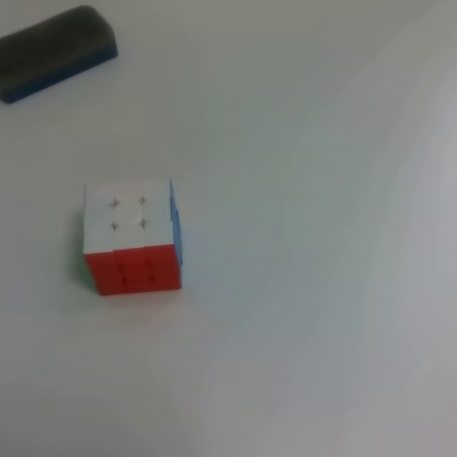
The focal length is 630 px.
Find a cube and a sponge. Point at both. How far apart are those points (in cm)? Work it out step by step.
Cube: pixel (132, 229), depth ≈ 37.7 cm
Sponge: pixel (39, 56), depth ≈ 51.5 cm
Difference across the image ≈ 17.3 cm
Depth difference = 51.5 - 37.7 = 13.8 cm
Total distance = sqrt(difference across the image^2 + depth difference^2) = sqrt(17.3^2 + 13.8^2) = 22.1 cm
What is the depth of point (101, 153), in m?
0.48
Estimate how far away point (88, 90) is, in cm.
51.8
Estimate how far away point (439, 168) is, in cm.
46.1
